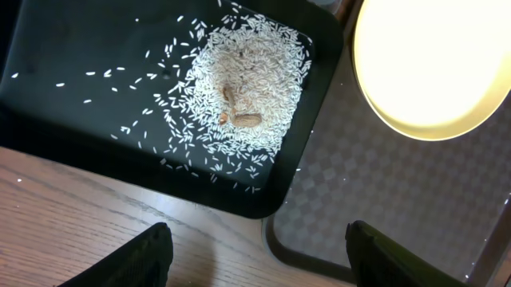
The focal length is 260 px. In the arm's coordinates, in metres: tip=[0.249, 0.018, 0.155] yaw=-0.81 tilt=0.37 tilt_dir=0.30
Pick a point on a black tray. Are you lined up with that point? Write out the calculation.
Black tray: at (80, 104)
Where the gripper would land: (228, 156)
Error right in the picture ~ -0.131 m
Error up in the picture ~ 0.050 m
Picture right, in the arm's axes = (cos(yaw), sin(yaw)) = (cos(-0.81), sin(-0.81)) = (0.689, -0.724)
Picture up, in the arm's axes = (-sin(yaw), cos(yaw)) = (0.724, 0.689)
Move = error right * picture right + error up * picture up = -0.131 * (0.689, -0.724) + 0.050 * (0.724, 0.689) = (-0.054, 0.129) m
Goal = tip + move = (0.249, 0.018) + (-0.054, 0.129) = (0.195, 0.147) m
Length of the move = sqrt((-0.054)**2 + 0.129**2) = 0.140 m
Lined up (within 0.02 m)? 0.140 >= 0.02, so no
